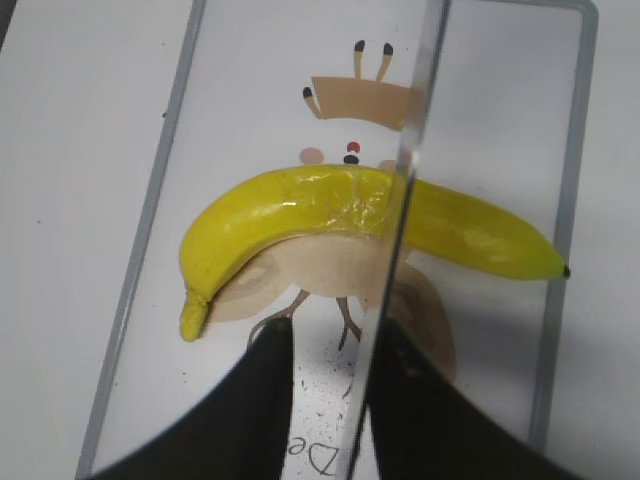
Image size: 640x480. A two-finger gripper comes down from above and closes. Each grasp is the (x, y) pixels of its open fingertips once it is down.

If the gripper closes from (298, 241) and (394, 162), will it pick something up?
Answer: No

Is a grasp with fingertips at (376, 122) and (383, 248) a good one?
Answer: No

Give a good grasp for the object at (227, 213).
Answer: [[335, 142], [358, 263]]

